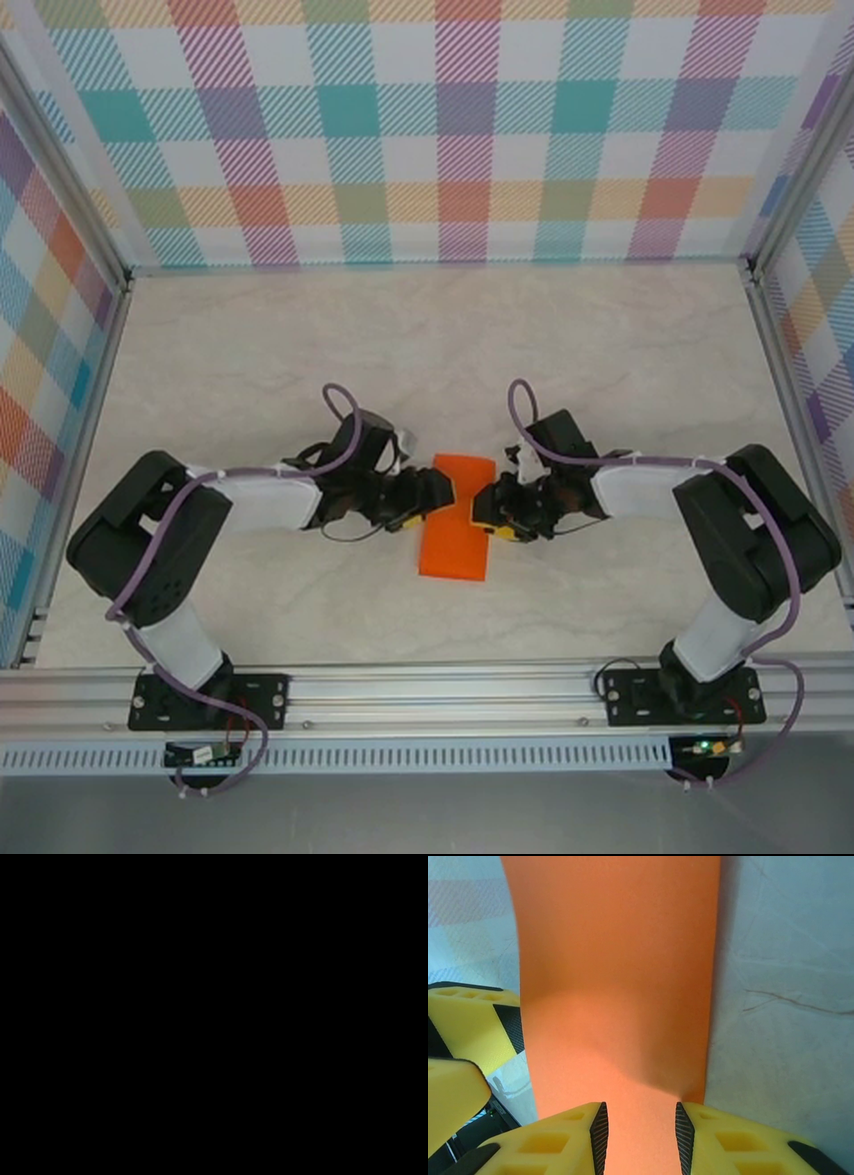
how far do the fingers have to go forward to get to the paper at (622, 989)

Looks like 0.014 m.

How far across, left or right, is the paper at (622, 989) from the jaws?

0.007 m to the left to line up with the paper at (622, 989).

